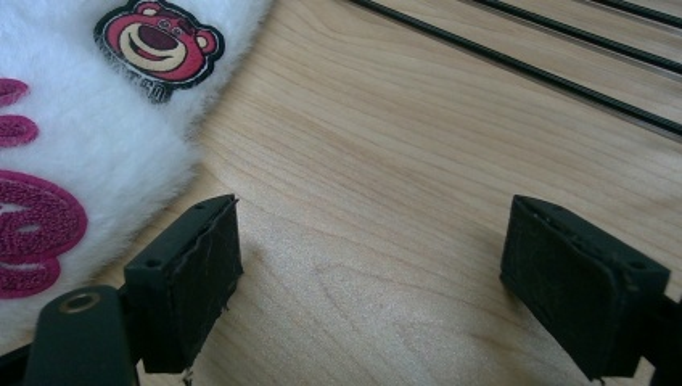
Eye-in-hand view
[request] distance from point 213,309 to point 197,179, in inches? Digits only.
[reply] 2.2
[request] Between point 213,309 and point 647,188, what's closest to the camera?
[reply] point 213,309
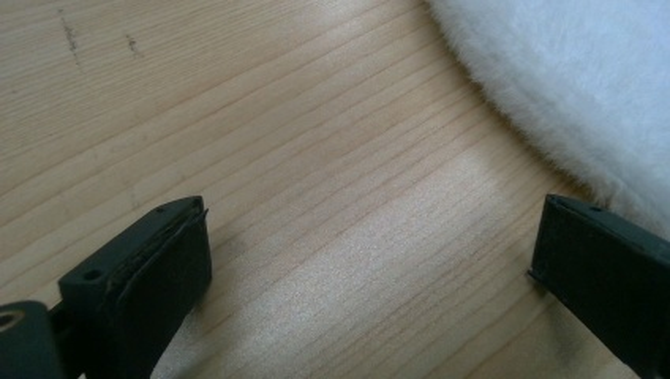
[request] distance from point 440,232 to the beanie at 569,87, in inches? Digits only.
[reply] 3.1
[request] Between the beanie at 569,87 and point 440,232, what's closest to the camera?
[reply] point 440,232
